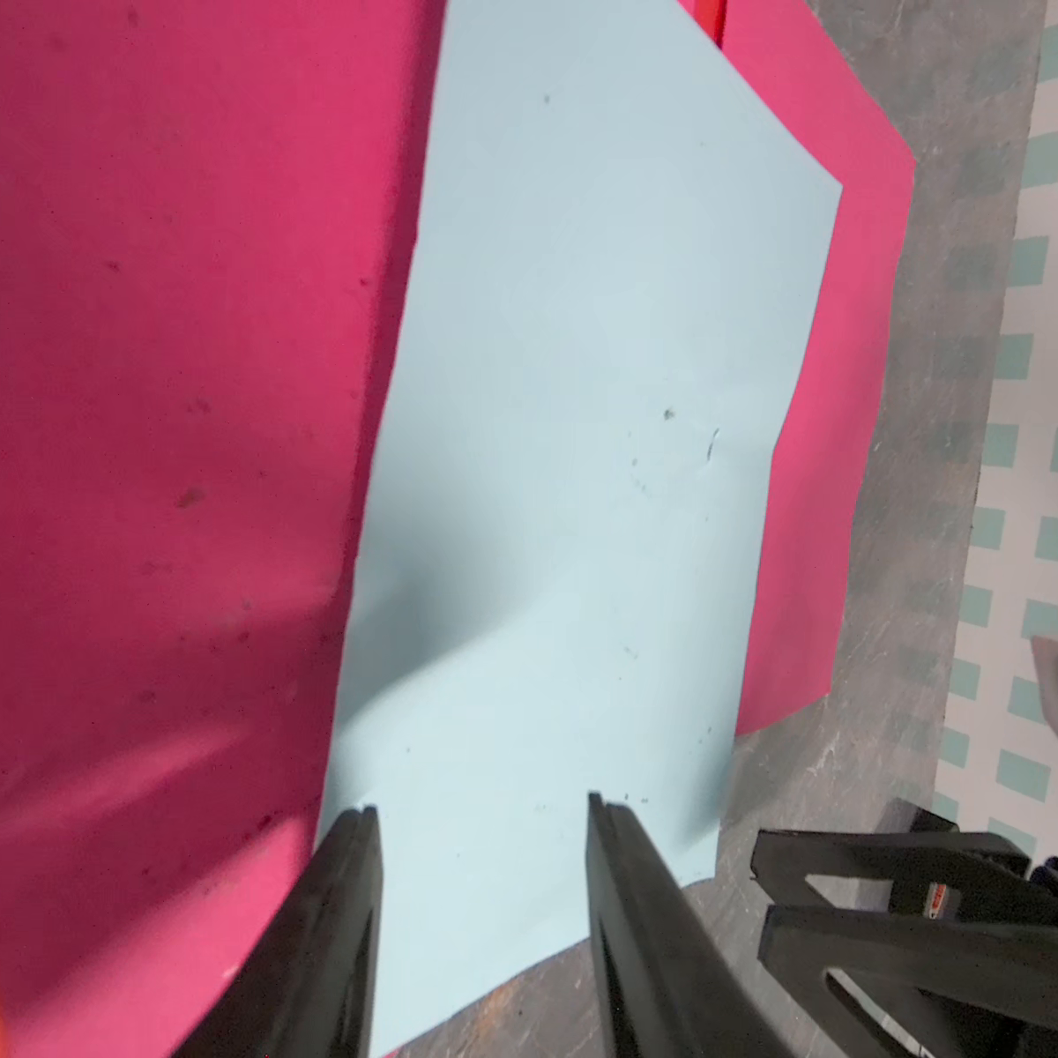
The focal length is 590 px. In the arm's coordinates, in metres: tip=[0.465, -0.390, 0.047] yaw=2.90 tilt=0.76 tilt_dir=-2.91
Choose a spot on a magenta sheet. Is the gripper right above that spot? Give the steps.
Magenta sheet: pixel (77, 368)
Where the gripper would land: (393, 779)
Error right in the image ≈ -0.046 m
Error up in the image ≈ 0.069 m
Image right, in the arm's axes = (cos(yaw), sin(yaw)) = (cos(2.90), sin(2.90)) = (-0.971, 0.239)
Image up, in the arm's axes = (-sin(yaw), cos(yaw)) = (-0.239, -0.971)
Move = error right × image right + error up × image up = -0.046 × (-0.971, 0.239) + 0.069 × (-0.239, -0.971) = (0.028, -0.078) m
Target = tip + move = (0.465, -0.390) + (0.028, -0.078) = (0.493, -0.468) m
Distance to move = √(0.028² + (-0.078)²) = 0.083 m
Lined up (within 0.02 m)? 0.083 ≥ 0.02, so no
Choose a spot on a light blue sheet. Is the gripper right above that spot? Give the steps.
Light blue sheet: pixel (582, 368)
Where the gripper would land: (393, 779)
Error right in the image ≈ 0.045 m
Error up in the image ≈ 0.073 m
Image right, in the arm's axes = (cos(yaw), sin(yaw)) = (cos(2.90), sin(2.90)) = (-0.971, 0.239)
Image up, in the arm's axes = (-sin(yaw), cos(yaw)) = (-0.239, -0.971)
Move = error right × image right + error up × image up = 0.045 × (-0.971, 0.239) + 0.073 × (-0.239, -0.971) = (-0.061, -0.060) m
Target = tip + move = (0.465, -0.390) + (-0.061, -0.060) = (0.404, -0.450) m
Distance to move = √((-0.061)² + (-0.060)²) = 0.086 m
Lined up (within 0.02 m)? 0.086 ≥ 0.02, so no
